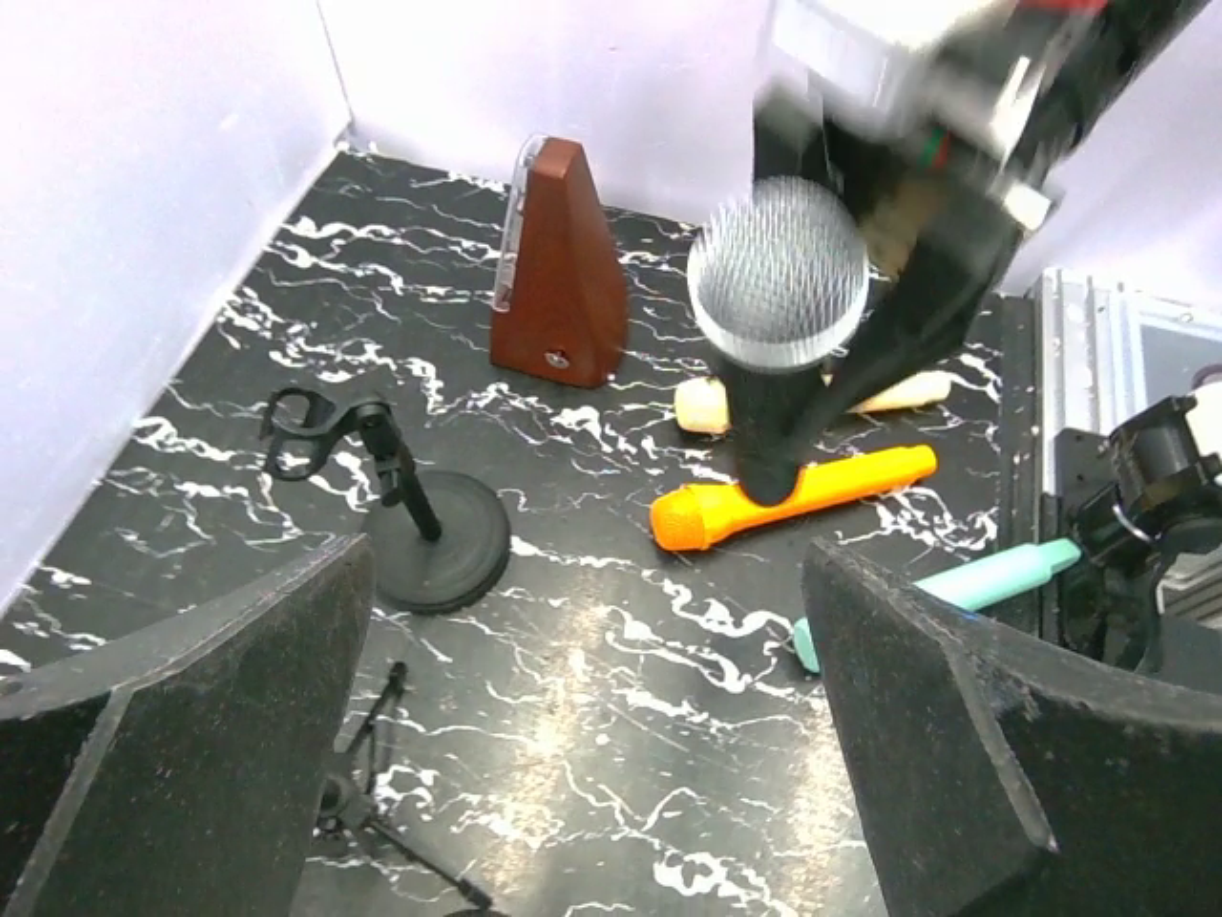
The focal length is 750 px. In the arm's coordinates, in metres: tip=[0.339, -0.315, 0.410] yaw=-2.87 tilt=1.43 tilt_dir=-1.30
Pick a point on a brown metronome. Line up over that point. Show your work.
Brown metronome: pixel (554, 268)
Going straight down, the gripper lands at: (578, 814)
Offset right in the image: about -0.023 m
Offset up in the image: about 0.357 m
Image right, in the arm's axes = (cos(yaw), sin(yaw)) = (cos(-2.87), sin(-2.87)) = (-0.963, -0.268)
Image up, in the arm's axes = (-sin(yaw), cos(yaw)) = (0.268, -0.963)
Move = offset right * image right + offset up * image up = -0.023 * (-0.963, -0.268) + 0.357 * (0.268, -0.963) = (0.118, -0.338) m
New position = tip + move = (0.339, -0.315) + (0.118, -0.338) = (0.457, -0.653) m
Distance to move = sqrt(0.118^2 + (-0.338)^2) = 0.358 m
Lined up to begin with (within 0.02 m)? 0.358 >= 0.02, so no
